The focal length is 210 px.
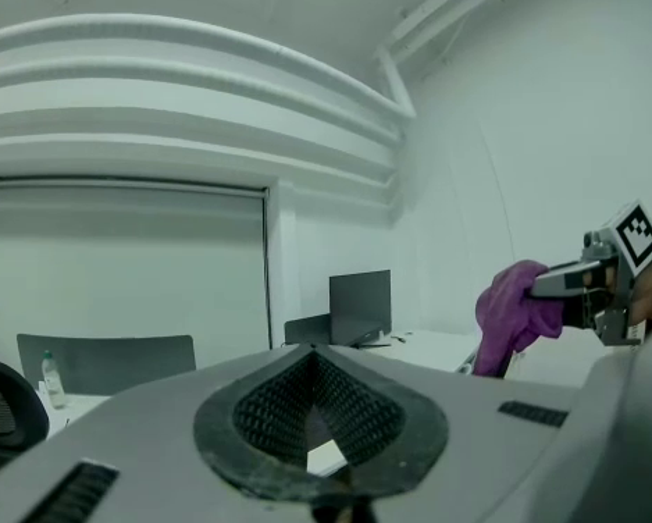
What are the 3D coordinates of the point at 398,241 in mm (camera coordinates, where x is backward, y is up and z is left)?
(-1652, 158, -587)

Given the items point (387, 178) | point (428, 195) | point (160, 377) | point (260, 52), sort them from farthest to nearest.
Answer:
1. point (387, 178)
2. point (428, 195)
3. point (160, 377)
4. point (260, 52)

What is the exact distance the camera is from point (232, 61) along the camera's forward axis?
0.944m

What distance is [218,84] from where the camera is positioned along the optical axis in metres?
0.611

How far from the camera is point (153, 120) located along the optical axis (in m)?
0.695

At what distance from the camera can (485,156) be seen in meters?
1.127

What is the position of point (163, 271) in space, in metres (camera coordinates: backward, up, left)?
(-0.906, -0.069, 0.833)

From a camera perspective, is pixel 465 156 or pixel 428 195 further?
pixel 428 195

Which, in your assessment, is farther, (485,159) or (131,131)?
(485,159)

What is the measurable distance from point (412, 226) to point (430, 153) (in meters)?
0.599

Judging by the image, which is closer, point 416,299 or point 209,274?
point 209,274

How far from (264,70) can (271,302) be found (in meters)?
1.579

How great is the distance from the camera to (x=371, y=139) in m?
1.157

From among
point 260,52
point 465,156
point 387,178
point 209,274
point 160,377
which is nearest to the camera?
point 260,52

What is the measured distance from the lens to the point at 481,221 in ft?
3.946

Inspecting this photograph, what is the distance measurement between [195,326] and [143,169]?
0.861 meters

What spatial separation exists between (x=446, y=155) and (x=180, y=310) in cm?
201.2

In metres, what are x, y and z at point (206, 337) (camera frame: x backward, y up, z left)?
(-1.005, -0.421, 0.636)

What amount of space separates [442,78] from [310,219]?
1.646 m

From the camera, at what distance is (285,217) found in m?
1.115

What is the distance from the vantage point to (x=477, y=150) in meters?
1.164

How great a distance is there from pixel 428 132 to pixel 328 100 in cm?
84.6

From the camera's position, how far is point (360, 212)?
1.488 metres
